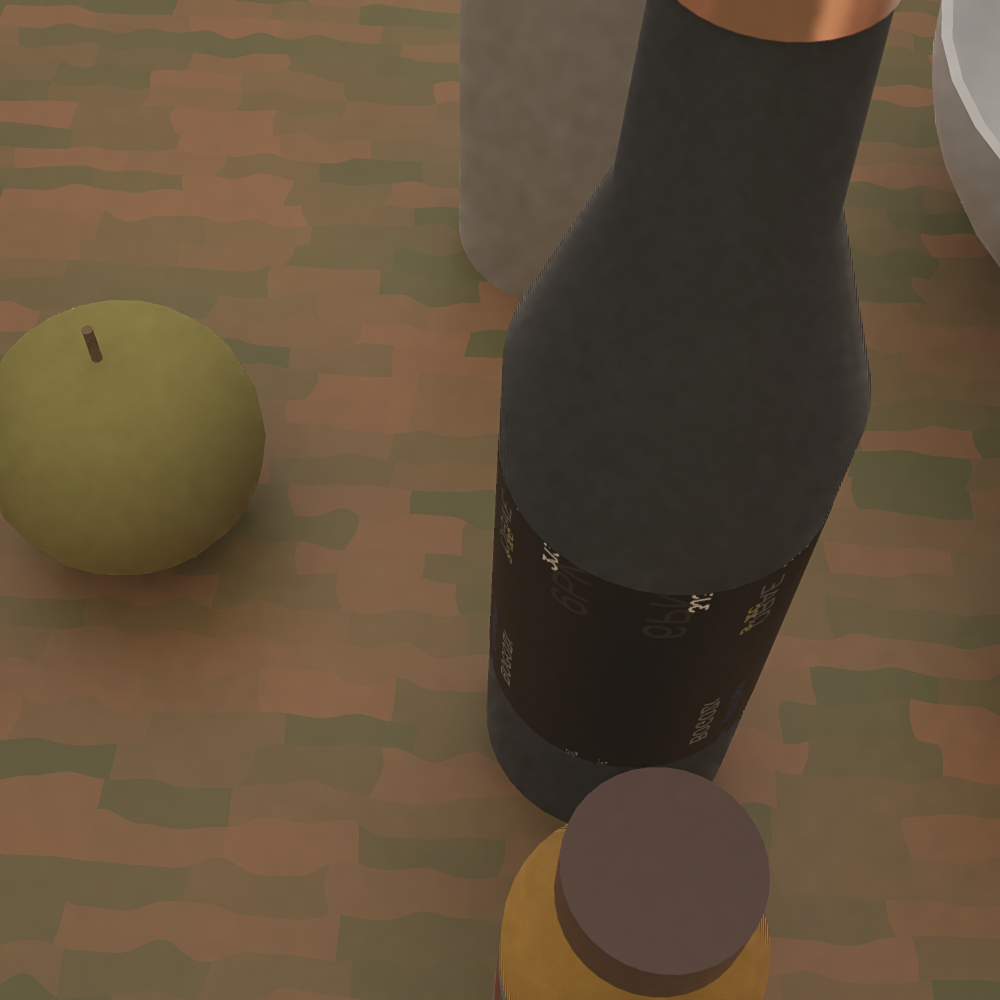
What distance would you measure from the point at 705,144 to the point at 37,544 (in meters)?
0.22

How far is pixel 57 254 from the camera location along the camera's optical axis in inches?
16.38

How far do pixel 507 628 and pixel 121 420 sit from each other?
10.4cm

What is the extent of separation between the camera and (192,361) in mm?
322

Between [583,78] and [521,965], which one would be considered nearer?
[521,965]

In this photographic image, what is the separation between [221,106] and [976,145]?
240mm

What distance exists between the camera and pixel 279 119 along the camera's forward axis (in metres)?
0.45

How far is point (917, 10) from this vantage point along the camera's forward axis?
0.49 metres

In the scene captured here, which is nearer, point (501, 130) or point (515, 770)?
point (515, 770)

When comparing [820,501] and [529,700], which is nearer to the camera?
[820,501]

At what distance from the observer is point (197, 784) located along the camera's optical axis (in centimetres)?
32.7

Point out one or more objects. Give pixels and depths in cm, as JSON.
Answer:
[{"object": "bottle", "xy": [641, 898], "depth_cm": 19.3}]

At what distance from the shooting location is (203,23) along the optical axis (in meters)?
0.47

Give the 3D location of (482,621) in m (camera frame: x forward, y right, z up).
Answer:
(0.352, -0.004, -0.031)

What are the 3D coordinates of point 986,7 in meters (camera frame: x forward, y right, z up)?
(0.420, 0.149, 0.151)

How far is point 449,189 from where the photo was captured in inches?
17.14

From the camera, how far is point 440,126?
0.45m

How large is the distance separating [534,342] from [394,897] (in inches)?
6.17
